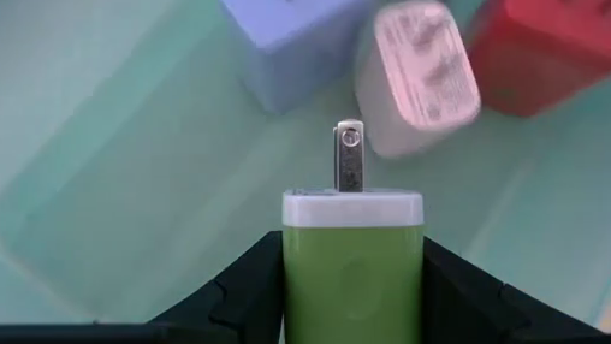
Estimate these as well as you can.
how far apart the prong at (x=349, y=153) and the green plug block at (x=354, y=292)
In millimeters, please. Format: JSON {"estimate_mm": 32}
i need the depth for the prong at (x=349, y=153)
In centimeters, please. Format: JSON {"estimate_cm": 9.3}
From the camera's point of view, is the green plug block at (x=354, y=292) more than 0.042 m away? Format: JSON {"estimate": true}
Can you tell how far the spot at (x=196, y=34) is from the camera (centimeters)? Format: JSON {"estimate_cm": 16.6}
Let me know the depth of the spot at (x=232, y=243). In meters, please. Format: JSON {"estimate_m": 0.151}
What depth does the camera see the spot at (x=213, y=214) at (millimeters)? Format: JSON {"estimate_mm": 153}
